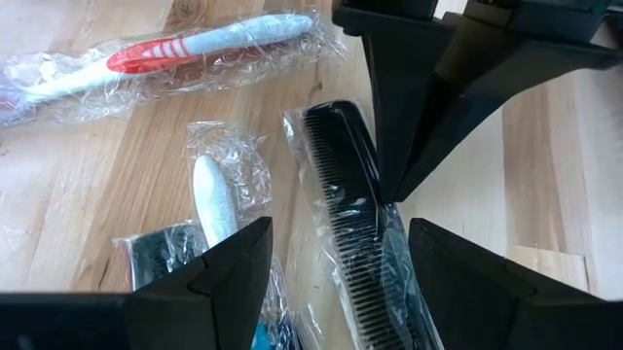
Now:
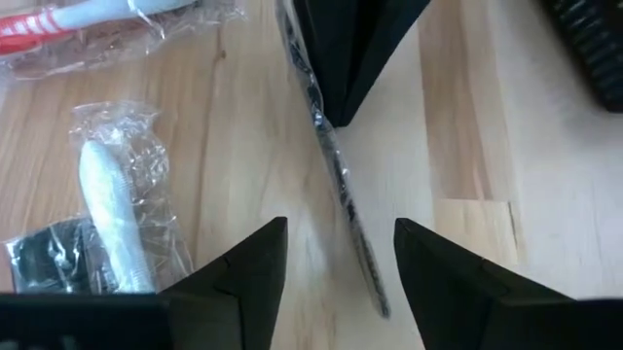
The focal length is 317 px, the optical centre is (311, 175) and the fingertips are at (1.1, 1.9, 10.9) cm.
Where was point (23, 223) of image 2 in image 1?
[139, 223]
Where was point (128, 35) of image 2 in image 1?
[241, 62]
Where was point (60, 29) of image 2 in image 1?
[188, 55]
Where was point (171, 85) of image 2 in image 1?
[274, 110]
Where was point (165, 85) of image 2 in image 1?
[267, 109]
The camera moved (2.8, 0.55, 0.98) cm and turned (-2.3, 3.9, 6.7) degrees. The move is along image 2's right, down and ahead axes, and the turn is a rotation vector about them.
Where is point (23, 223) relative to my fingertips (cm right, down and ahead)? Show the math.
In image 1: (139, 223)
Lens distortion: small
With the camera's turn undone = (139, 223) rotated by (2.3, -3.9, -6.7) degrees = (118, 233)
Parallax in x = 118 - 23 = 95 px
Pixels from centre = 118 - 311 = -193 px
Depth = (focal length × move right - pixels from centre × move ahead) / parallax = (317 × 2.8 - (-193) × 0.98) / 95 = (887.6 - (-189.14)) / 95 = 1076.74 / 95 = 11.3 cm
Right of the camera = (x - centre x) × depth / focal length = (23 - 311) × 11.3 / 317 = -10.3 cm
Down from the camera = (y - centre y) × depth / focal length = (223 - 175) × 11.3 / 317 = 1.7 cm
From the fingertips = (right, down, depth) - fingertips = (-10.3, 1.7, 11.3) - (1.1, 1.9, 10.9) = (-11.4, -0.2, 0.4) cm
Between the fingers? no
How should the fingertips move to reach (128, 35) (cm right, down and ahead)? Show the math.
In image 1: (241, 62)
Lens distortion: small
With the camera's turn undone = (241, 62) rotated by (2.3, -3.9, -6.7) degrees = (203, 56)
Parallax in x = 203 - 128 = 75 px
Pixels from centre = 203 - 311 = -108 px
Depth = (focal length × move right - pixels from centre × move ahead) / parallax = (317 × 2.8 - (-108) × 0.98) / 75 = (887.6 - (-105.84)) / 75 = 993.44 / 75 = 13.2 cm
Right of the camera ≈ -7.7 cm
Down from the camera ≈ -6.0 cm
From the fingertips = (right, down, depth) - fingertips = (-7.7, -6.0, 13.2) - (1.1, 1.9, 10.9) = (-8.8, -7.9, 2.3) cm
Between the fingers? no
